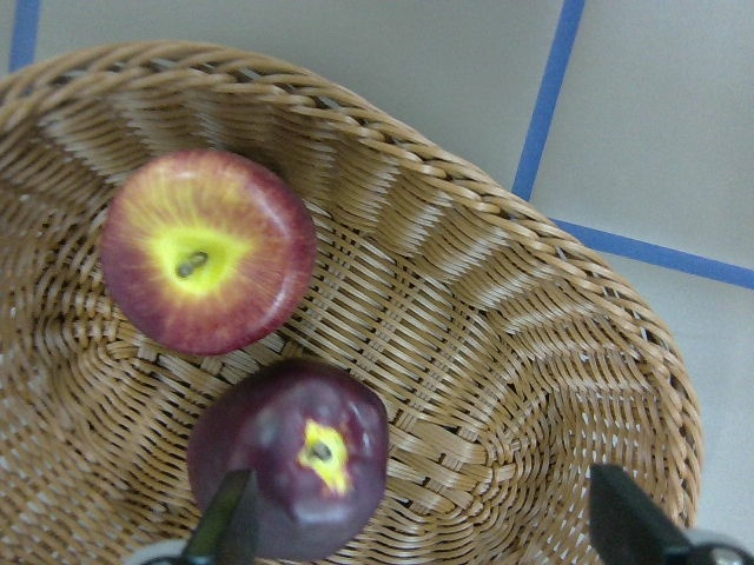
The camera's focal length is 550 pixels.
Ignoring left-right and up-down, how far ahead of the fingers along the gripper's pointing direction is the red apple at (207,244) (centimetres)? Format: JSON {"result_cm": 3.0}
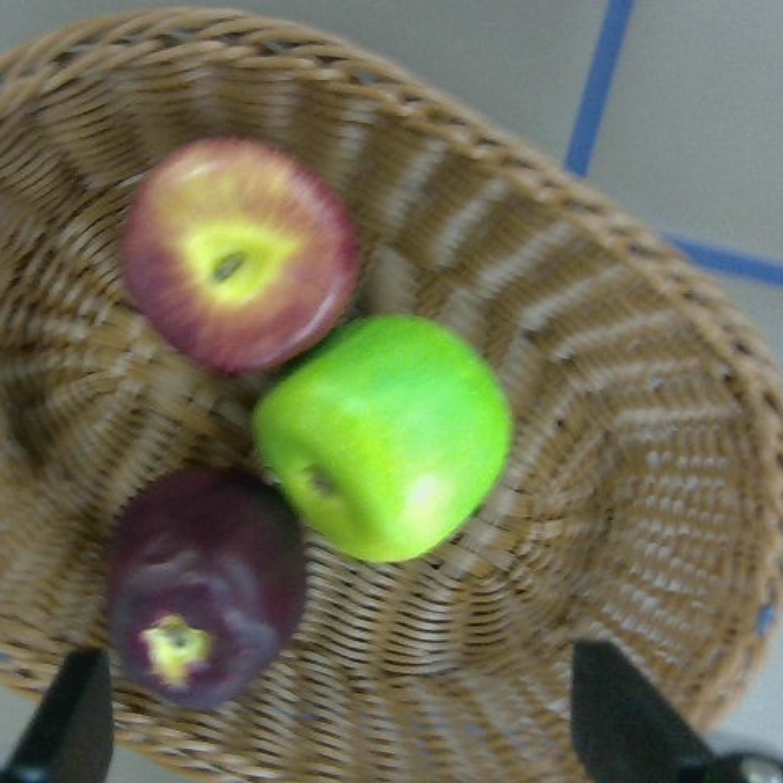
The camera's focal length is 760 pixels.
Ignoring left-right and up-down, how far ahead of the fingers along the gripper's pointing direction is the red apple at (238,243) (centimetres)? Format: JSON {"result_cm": 7.4}
